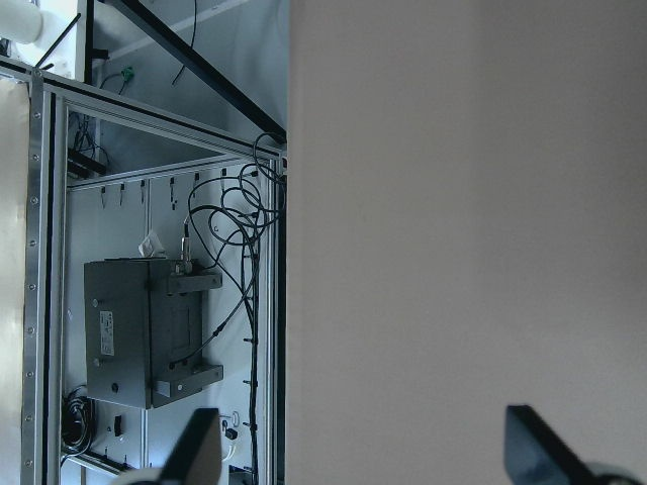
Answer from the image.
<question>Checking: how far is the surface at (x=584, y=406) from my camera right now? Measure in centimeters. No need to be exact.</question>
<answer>35 cm.</answer>
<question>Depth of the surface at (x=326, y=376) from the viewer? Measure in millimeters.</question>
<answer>472 mm.</answer>
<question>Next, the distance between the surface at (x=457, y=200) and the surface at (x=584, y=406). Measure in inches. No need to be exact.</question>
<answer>8 in.</answer>
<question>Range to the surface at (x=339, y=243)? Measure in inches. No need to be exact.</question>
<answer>19 in.</answer>
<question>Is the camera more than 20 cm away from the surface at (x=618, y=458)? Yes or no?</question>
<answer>Yes.</answer>
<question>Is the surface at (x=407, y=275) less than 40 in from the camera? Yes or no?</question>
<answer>Yes.</answer>
